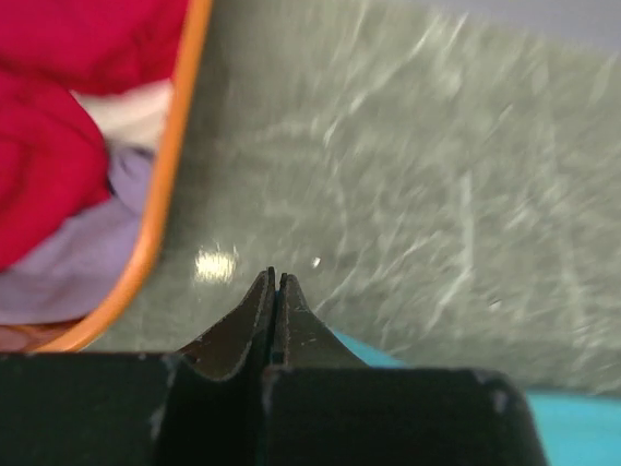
Query: Is the spot at (226,87) at a shallower depth than the spot at (23,271)?
Result: No.
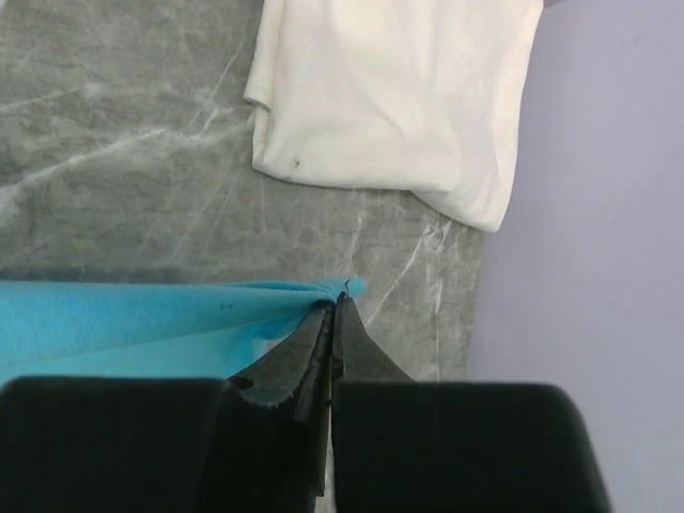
Query: Is the spot at (496,21) at a shallower depth than the spot at (421,141)?
Result: No.
